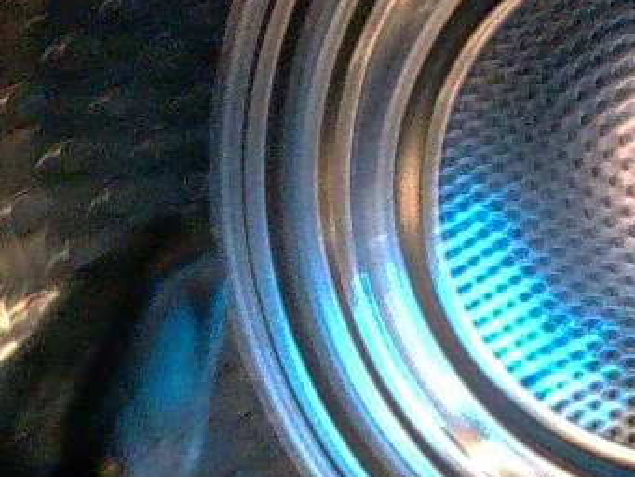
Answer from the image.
### Estimate the camera's range to point x=606, y=364.
0.465 meters.

### From the camera, how far is point x=607, y=62?
0.433 meters.

### Point x=108, y=330 and point x=280, y=239: which one is nearer to the camera?
Point x=108, y=330.

### Find the real distance, not the image one, between point x=578, y=64 and point x=313, y=86.
0.166 meters.

### How far off is point x=607, y=62 from point x=375, y=464?
0.298 meters.

